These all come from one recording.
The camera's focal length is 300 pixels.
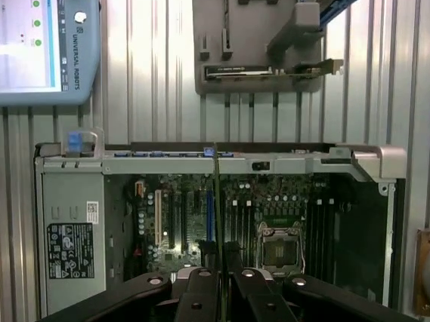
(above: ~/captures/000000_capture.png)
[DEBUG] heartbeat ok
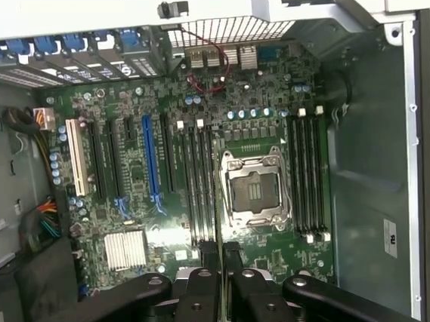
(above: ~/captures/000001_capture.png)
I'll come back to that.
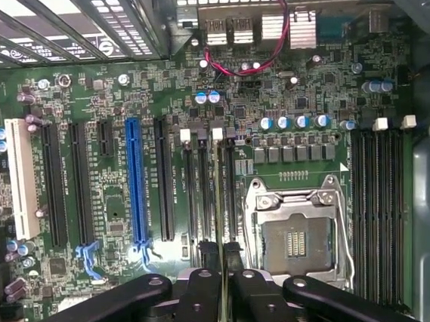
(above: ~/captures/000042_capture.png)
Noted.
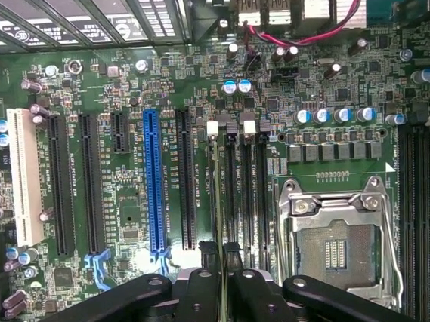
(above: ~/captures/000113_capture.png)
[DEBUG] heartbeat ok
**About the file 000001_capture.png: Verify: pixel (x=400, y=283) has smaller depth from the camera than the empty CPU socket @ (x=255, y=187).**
Yes.

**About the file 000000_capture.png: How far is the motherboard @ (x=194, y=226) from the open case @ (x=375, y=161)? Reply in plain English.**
Around 278 mm, point to point.

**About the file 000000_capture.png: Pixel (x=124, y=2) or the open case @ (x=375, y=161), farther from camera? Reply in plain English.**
Pixel (x=124, y=2), by depth.

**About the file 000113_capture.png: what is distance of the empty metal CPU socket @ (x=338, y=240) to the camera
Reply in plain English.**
About 195 mm.

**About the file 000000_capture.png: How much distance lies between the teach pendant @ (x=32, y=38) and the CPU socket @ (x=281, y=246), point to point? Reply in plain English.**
About 500 mm.

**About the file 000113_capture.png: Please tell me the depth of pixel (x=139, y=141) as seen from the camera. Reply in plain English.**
It's roughly 192 mm from the lens.

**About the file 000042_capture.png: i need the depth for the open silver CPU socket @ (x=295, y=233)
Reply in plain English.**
I'd say 223 mm.

